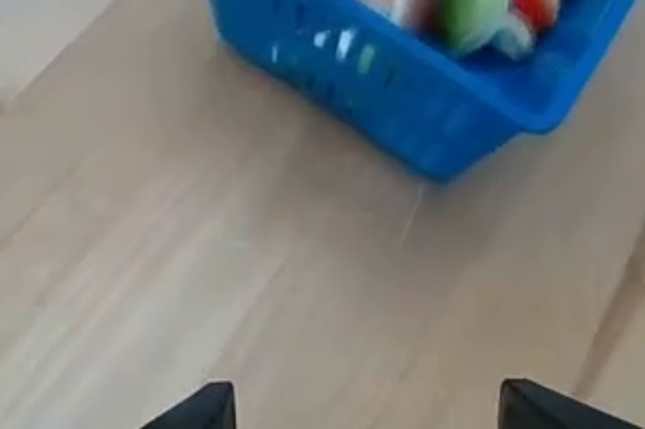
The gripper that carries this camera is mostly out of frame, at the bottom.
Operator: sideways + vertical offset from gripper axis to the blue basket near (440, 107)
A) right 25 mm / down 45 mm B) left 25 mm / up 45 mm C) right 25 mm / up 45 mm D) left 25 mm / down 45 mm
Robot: C)
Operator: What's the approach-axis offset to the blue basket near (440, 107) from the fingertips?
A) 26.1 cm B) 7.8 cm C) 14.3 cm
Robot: B)
